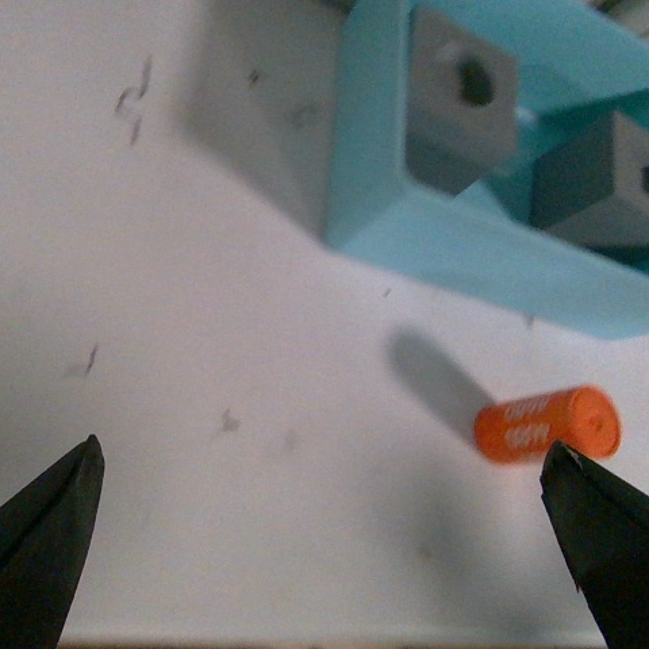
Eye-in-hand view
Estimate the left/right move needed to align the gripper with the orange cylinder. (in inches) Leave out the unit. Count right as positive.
6.4

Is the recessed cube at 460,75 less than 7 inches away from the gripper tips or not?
Nope

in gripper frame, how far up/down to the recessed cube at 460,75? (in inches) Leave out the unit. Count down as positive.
-1.5

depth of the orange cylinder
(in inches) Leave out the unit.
14.3

